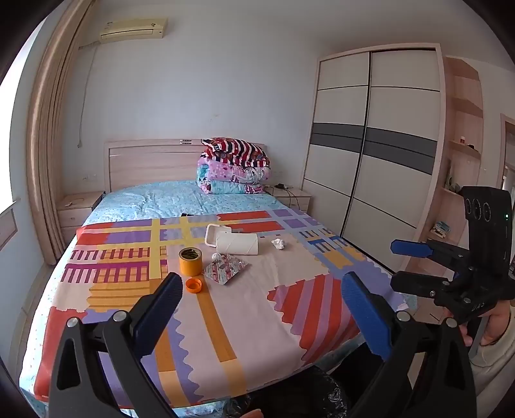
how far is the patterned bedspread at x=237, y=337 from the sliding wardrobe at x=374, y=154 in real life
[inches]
Straight line: 69.6 inches.

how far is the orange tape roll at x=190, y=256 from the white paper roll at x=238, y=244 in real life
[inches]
Straight line: 4.2 inches.

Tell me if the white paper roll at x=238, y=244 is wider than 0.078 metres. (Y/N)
N.

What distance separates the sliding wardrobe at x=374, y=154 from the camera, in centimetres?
It's 147.8 centimetres away.

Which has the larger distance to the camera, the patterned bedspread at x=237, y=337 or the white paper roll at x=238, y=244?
The white paper roll is farther.

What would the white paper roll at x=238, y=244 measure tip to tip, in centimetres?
Around 8.7 centimetres, longest side.

